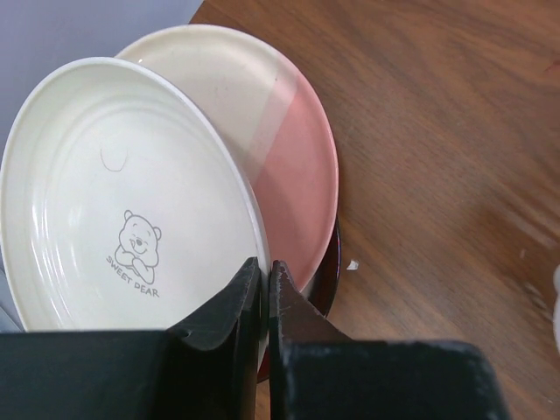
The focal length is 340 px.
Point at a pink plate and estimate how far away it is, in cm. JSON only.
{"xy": [263, 107], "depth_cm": 20.9}
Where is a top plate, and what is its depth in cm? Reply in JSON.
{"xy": [131, 218], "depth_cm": 18.3}
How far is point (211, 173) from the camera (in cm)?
15.9
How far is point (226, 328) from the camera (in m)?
0.077
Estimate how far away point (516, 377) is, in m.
0.221
